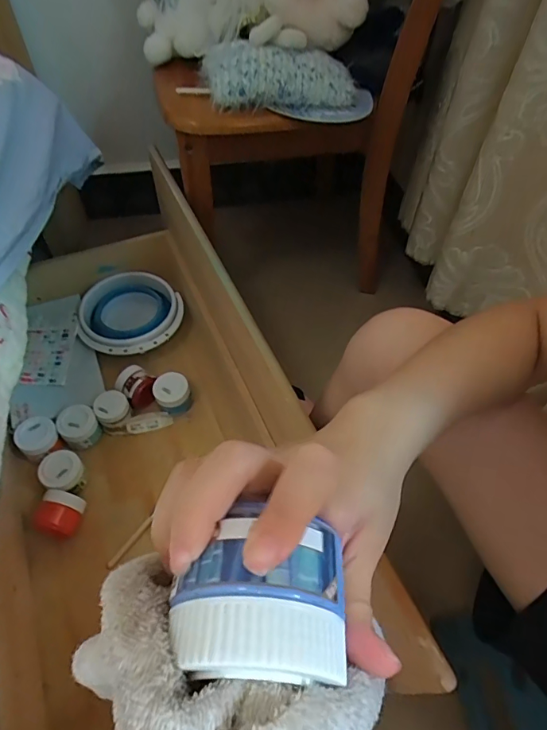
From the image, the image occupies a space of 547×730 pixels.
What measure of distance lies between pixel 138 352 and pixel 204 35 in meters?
0.517

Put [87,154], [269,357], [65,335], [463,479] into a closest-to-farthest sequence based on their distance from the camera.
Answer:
[463,479] → [269,357] → [87,154] → [65,335]

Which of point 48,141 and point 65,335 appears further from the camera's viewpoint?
point 65,335

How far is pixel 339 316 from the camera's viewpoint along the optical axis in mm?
1119

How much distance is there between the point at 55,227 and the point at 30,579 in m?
0.753

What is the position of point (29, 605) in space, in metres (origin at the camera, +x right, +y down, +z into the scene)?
(-0.328, 0.323, 0.594)

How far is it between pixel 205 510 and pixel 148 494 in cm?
62.2

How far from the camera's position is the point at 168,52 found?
2.299ft

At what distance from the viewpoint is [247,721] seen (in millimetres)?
127

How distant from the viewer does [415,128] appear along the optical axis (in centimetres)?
96.0

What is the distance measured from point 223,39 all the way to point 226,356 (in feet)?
1.578

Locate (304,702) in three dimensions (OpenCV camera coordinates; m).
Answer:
(0.009, 0.098, 0.129)

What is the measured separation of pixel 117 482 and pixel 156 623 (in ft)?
2.075

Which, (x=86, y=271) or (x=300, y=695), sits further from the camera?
(x=86, y=271)

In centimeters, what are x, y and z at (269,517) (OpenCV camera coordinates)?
(-0.1, 5.0, 14.5)

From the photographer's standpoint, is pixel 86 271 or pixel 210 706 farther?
pixel 86 271

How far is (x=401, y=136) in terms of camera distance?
1008 mm

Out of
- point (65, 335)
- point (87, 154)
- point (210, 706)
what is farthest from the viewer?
point (65, 335)

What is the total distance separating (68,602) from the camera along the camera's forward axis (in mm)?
638

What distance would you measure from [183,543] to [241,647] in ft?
0.121

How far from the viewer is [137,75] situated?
2.718 feet

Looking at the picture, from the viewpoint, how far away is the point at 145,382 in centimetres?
77.6

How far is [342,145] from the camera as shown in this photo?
747 millimetres
